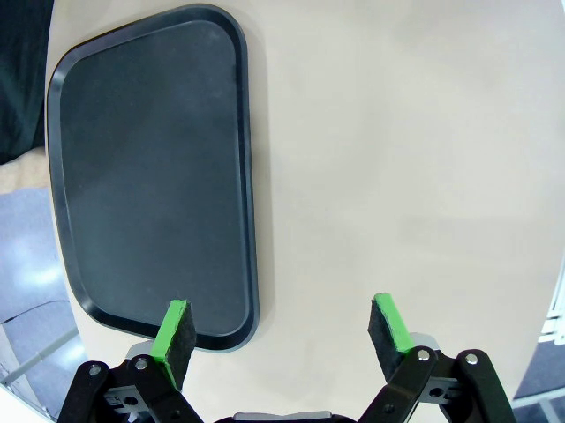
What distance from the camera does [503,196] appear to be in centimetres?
22.9

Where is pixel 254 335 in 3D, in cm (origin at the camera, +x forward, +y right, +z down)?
(31.6, -2.8, 12.2)

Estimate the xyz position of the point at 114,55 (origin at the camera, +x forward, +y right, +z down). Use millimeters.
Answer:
(278, -179, -174)

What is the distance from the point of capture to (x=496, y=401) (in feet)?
0.21

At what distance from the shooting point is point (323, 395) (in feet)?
1.04

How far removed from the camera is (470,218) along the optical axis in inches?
9.48

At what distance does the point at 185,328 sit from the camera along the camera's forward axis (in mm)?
129

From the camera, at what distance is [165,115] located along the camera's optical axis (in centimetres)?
28.0

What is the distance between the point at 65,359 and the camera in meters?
1.90

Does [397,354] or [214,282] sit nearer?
[397,354]

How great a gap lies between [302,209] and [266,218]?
34 mm

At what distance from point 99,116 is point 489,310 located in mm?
450

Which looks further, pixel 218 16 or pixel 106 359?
pixel 106 359

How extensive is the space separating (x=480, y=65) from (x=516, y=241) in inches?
6.24

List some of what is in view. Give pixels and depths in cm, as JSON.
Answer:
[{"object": "dark tray", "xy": [149, 177], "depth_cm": 29.9}]

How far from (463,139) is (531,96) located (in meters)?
0.09

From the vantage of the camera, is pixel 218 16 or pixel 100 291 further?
pixel 100 291

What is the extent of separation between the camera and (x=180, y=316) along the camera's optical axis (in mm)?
125
